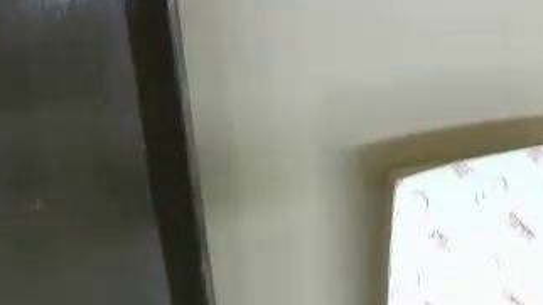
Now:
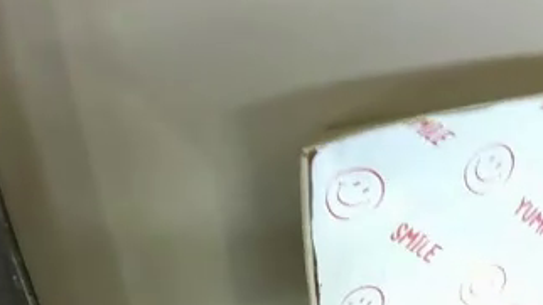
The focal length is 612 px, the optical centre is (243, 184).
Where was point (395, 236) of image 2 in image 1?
[431, 236]
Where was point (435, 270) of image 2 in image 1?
[455, 259]
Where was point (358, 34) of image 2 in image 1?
[418, 106]
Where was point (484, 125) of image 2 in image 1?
[492, 165]
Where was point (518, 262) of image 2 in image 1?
[508, 255]
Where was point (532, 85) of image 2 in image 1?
[520, 138]
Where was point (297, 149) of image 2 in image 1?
[376, 178]
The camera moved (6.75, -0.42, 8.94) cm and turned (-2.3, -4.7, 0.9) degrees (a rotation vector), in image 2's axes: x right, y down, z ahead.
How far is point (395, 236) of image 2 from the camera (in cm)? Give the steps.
Same point in image 1: (431, 236)
Lens distortion: too large to triangulate
Depth ~ 19.1 cm
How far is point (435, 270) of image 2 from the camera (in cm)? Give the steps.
Same point in image 1: (455, 259)
Lens distortion: too large to triangulate
Depth ~ 20.0 cm
